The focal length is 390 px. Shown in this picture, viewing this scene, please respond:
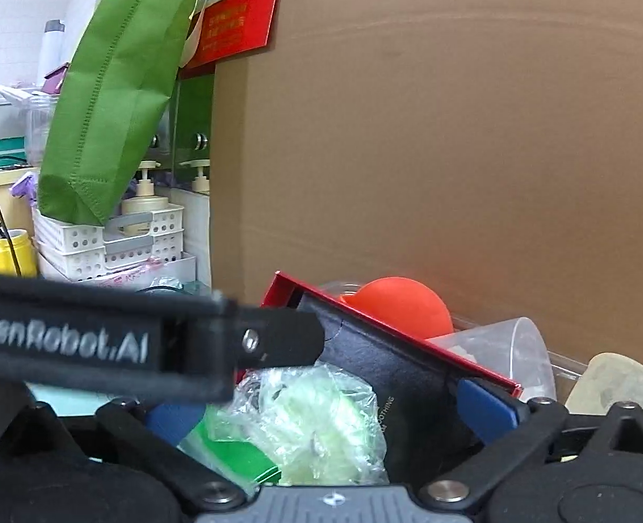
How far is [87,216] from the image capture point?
1.371 ft

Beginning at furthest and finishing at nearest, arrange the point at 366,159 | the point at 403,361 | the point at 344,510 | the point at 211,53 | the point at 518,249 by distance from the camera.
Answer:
1. the point at 211,53
2. the point at 366,159
3. the point at 518,249
4. the point at 403,361
5. the point at 344,510

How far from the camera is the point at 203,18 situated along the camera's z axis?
465 millimetres

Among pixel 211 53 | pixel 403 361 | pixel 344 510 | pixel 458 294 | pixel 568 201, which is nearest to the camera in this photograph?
pixel 344 510

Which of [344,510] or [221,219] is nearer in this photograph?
[344,510]

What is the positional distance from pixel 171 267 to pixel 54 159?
0.795 ft

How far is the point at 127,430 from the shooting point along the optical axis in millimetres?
70

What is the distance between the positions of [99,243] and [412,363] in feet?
1.566

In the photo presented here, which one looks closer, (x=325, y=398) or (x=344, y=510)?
(x=344, y=510)

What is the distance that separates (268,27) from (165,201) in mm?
319

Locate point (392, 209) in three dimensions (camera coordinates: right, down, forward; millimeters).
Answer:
(59, -44, 324)

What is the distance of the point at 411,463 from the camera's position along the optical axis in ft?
0.447

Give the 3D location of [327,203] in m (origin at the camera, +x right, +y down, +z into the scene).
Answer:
(0.006, -0.055, 0.372)

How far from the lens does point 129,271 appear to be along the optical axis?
0.496 meters

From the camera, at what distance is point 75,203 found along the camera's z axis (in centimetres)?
39.8

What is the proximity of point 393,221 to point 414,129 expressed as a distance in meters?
0.079

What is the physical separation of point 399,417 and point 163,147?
0.631 meters

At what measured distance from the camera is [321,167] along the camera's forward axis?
36.9 centimetres

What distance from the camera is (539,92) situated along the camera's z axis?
221mm

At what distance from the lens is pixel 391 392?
0.160 metres

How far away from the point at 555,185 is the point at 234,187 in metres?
0.361

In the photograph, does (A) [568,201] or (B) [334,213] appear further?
(B) [334,213]

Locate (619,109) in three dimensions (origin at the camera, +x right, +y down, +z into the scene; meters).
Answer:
(0.190, -0.102, 0.185)
